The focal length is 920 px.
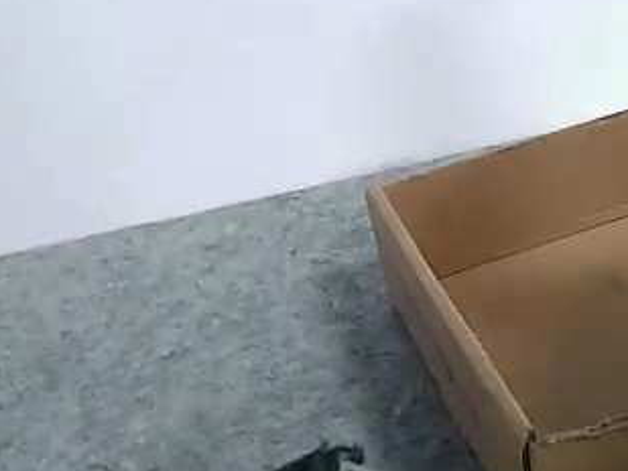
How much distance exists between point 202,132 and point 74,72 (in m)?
0.06

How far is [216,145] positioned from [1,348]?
138 millimetres

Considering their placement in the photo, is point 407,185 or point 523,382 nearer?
point 523,382

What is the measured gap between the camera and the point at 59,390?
1.198ft

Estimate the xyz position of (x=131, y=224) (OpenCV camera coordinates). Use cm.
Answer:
(-9.2, -0.5, 47.6)

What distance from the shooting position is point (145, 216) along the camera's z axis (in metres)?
0.47

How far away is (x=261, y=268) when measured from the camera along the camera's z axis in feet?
1.35

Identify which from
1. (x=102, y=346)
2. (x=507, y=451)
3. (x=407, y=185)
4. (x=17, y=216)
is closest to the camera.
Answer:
(x=507, y=451)

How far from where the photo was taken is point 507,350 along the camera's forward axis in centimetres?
32.0

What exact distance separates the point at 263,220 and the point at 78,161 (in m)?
0.09

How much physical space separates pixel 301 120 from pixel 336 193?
3.9 cm

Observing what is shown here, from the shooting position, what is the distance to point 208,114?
451 mm

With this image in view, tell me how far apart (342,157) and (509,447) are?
0.26 meters

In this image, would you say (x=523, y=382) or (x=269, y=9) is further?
(x=269, y=9)

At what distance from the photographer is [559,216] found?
366mm

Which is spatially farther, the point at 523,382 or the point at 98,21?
the point at 98,21

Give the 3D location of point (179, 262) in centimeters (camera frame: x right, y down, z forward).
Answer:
(-6.2, 1.3, 43.2)

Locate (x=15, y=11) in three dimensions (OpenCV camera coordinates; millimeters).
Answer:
(-130, -97, 427)

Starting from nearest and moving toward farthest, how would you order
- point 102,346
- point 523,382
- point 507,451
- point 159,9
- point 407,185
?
point 507,451 < point 523,382 < point 407,185 < point 102,346 < point 159,9

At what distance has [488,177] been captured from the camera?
348 mm

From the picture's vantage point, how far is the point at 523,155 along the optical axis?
34.8 cm

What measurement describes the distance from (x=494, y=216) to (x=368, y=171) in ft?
0.40

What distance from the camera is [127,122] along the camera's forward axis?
452 mm
